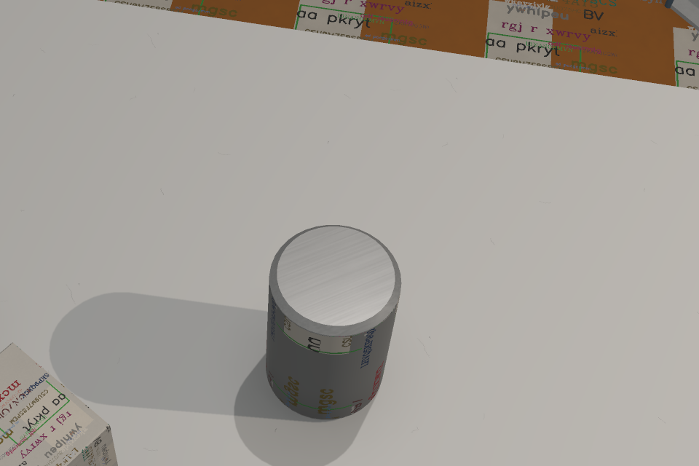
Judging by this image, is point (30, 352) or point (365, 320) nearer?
point (365, 320)

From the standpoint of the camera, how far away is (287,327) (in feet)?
2.12

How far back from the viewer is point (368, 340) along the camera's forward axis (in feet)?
2.13

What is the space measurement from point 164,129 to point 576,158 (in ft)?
0.98

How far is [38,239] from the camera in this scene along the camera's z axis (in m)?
0.78

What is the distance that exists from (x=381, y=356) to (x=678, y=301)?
0.23m

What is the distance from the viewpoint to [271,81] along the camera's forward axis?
2.886 feet

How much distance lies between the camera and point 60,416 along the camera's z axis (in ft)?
1.70

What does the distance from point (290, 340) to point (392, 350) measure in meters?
0.12

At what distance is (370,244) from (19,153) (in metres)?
0.29

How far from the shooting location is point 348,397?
2.293 feet

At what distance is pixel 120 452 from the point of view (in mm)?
700

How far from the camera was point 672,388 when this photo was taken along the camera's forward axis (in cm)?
75.4

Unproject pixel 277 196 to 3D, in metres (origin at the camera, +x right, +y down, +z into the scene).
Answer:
(-0.050, -0.026, 0.818)

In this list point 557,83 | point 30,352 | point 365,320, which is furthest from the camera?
point 557,83

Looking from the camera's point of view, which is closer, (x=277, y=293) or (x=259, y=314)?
(x=277, y=293)

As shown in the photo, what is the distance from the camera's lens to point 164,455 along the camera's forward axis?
70.1cm

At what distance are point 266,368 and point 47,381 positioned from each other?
21.6 cm

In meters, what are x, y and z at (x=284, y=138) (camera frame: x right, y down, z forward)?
(-0.047, -0.068, 0.848)

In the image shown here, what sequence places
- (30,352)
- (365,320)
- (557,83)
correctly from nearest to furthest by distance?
(365,320), (30,352), (557,83)

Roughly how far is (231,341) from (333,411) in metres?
0.09

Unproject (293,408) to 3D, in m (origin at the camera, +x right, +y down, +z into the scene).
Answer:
(-0.034, 0.107, 0.717)
